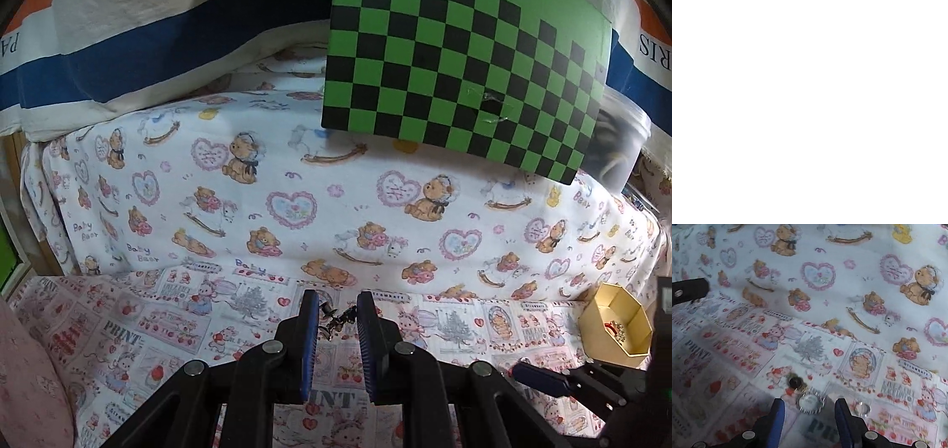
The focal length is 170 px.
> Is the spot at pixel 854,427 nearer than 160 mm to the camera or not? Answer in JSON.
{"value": true}
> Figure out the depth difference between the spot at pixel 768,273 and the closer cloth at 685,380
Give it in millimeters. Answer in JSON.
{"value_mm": 53}
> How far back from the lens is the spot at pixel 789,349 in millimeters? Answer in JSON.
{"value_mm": 169}
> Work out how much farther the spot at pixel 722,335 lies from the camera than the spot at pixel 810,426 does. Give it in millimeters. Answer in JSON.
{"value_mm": 69}
